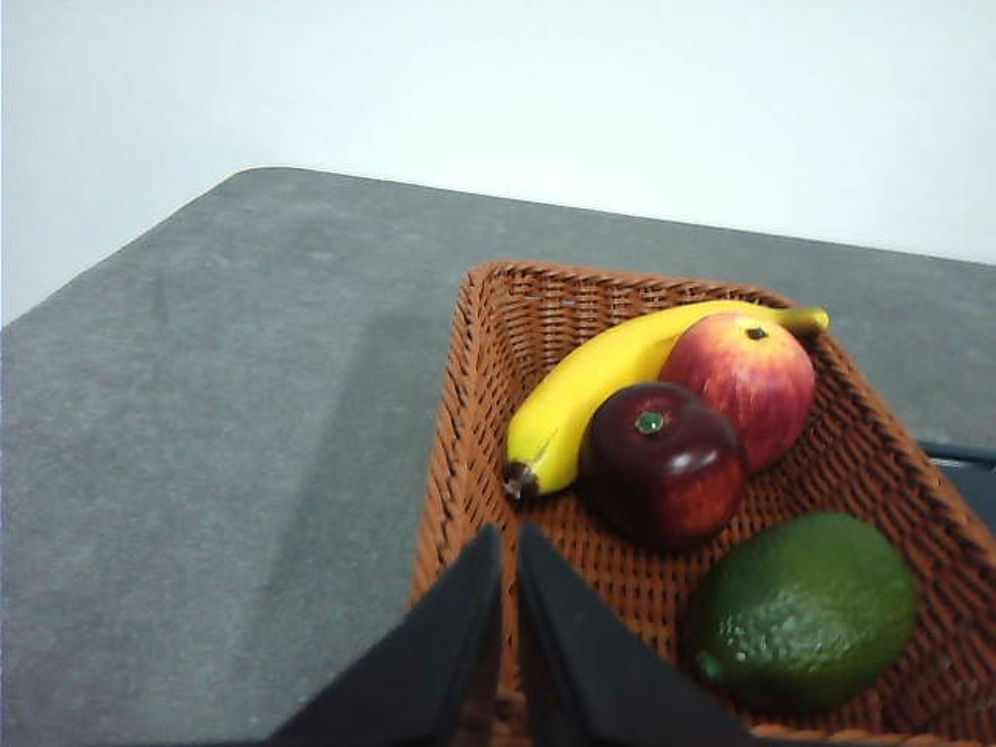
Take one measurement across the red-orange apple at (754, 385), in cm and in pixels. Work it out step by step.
Actual span: about 6.8 cm
Endpoints: (695, 324), (800, 432)
Apparent span = sqrt((800 - 695)^2 + (432 - 324)^2) = 151 px
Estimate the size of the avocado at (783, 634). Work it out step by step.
Actual span: about 7.5 cm
Endpoints: (726, 692), (882, 535)
Apparent span = sqrt((882 - 726)^2 + (692 - 535)^2) = 221 px
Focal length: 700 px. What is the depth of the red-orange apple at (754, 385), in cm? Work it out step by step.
Depth = focal length * actual span / apparent span = 700 * 6.8 / 151 = 31.5 cm
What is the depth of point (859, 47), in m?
0.646
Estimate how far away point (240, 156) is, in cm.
70.3
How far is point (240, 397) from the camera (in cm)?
36.4
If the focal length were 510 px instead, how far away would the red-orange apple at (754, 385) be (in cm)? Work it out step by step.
Depth = focal length * actual span / apparent span = 510 * 6.8 / 151 = 23.0 cm
